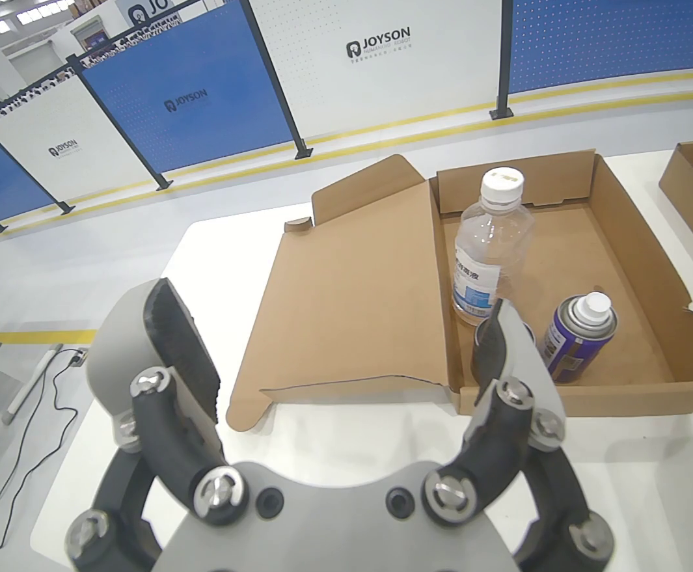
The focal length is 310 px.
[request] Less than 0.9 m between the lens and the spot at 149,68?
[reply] No
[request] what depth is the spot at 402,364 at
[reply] 0.308 m or so.
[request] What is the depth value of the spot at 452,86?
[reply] It's about 2.052 m away.
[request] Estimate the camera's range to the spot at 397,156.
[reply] I'd say 0.444 m.
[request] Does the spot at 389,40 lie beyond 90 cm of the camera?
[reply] Yes
